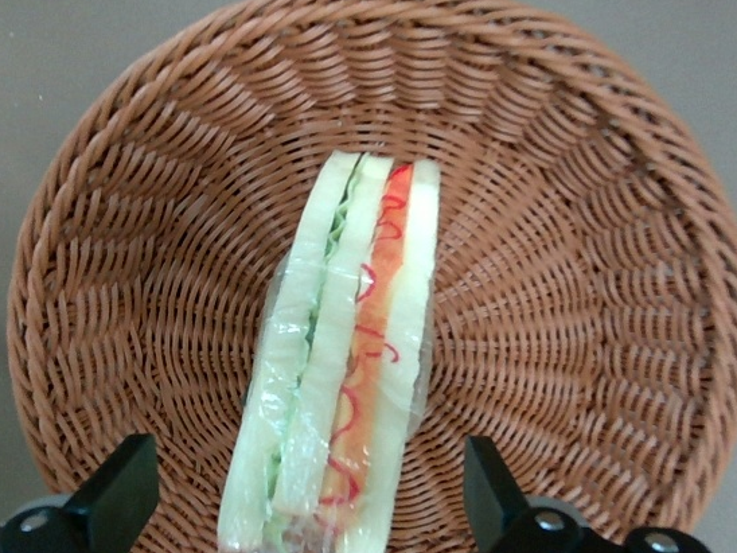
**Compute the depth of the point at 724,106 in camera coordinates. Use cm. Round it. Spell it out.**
twenty-four centimetres

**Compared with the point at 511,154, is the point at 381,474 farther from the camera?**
no

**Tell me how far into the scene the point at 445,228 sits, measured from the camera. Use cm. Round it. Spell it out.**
twenty-four centimetres

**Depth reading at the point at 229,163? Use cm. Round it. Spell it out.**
twenty-three centimetres

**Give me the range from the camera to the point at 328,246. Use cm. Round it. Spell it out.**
nineteen centimetres

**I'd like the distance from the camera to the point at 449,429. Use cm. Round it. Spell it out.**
twenty-six centimetres

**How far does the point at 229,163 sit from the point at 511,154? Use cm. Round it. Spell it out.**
thirteen centimetres

